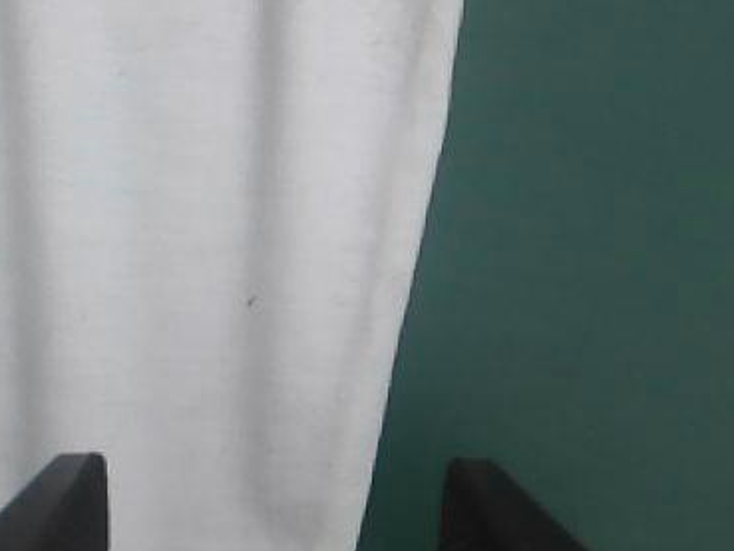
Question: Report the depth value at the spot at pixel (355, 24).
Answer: 0.255 m, roughly.

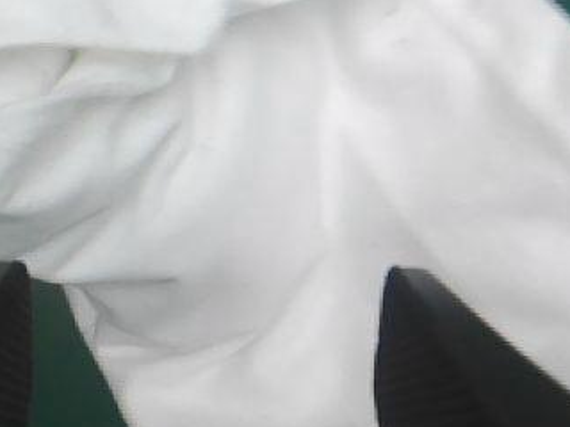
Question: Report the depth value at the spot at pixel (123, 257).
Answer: 0.221 m, roughly.

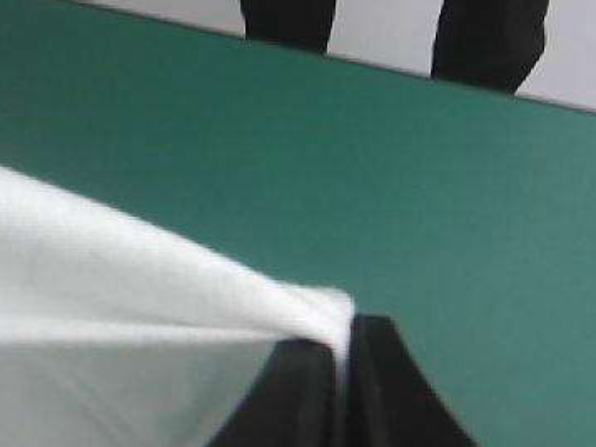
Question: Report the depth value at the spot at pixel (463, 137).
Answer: 0.367 m, roughly.

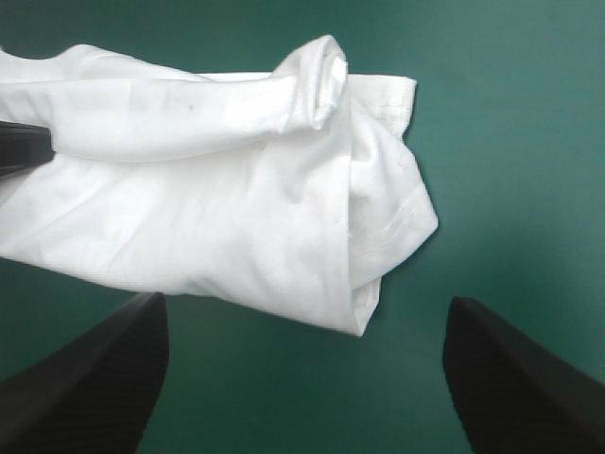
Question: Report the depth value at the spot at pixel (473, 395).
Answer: 0.105 m, roughly.

